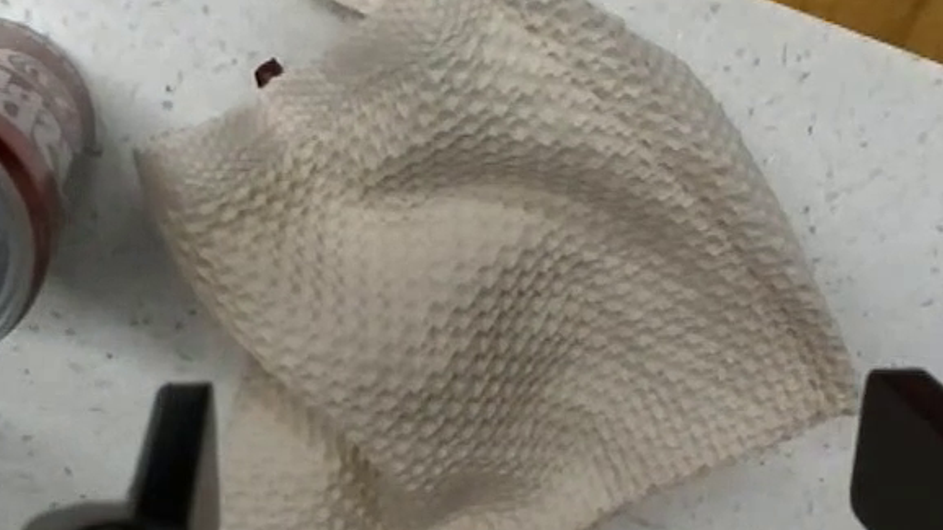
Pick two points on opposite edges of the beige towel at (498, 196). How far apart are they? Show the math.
True size ≈ 12.8 cm
Edge pixels: (235, 336), (703, 88)
Size in the image = sqrt((703 - 235)^2 + (336 - 88)^2) = 530 px
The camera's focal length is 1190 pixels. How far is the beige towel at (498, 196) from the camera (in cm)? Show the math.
Depth = focal length * true size / size in the image = 1190 * 12.8 / 530 = 28.7 cm
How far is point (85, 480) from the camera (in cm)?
35.9
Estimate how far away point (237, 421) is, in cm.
35.4
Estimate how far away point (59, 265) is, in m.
0.336
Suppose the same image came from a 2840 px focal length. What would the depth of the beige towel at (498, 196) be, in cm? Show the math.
Depth = focal length * true size / size in the image = 2840 * 12.8 / 530 = 68.6 cm
